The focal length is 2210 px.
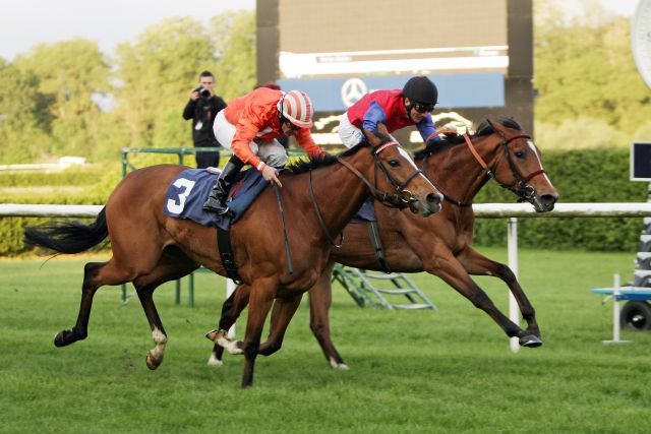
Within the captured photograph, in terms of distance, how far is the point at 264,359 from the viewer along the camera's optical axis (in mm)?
14102

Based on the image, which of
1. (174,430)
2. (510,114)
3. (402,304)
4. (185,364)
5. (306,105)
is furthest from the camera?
(510,114)

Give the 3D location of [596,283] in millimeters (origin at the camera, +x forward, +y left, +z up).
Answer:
(28891, -3545, -865)

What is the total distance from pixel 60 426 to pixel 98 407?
793 mm

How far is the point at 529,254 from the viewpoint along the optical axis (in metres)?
38.6

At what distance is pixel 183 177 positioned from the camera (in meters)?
12.5

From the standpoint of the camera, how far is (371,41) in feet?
106

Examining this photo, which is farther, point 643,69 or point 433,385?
point 643,69

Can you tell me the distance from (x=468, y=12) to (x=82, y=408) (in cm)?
2202

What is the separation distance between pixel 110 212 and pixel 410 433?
394 cm

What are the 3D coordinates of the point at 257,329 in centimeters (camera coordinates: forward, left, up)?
(1139, 35, -58)

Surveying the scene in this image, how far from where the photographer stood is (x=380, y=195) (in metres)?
10.9

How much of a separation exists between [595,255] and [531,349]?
2178cm

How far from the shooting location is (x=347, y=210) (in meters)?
11.3

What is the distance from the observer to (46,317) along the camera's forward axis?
758 inches

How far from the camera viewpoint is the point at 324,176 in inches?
452

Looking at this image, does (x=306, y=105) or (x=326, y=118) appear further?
(x=326, y=118)

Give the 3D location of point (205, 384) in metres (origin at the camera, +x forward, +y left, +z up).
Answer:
(11.70, 0.63, -0.89)

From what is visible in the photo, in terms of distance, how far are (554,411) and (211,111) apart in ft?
35.8

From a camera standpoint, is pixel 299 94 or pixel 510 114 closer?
pixel 299 94

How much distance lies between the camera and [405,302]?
25.1 meters

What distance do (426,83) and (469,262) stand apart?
1.27 m

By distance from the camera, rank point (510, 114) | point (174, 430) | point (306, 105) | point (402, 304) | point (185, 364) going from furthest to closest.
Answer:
point (510, 114)
point (402, 304)
point (185, 364)
point (306, 105)
point (174, 430)
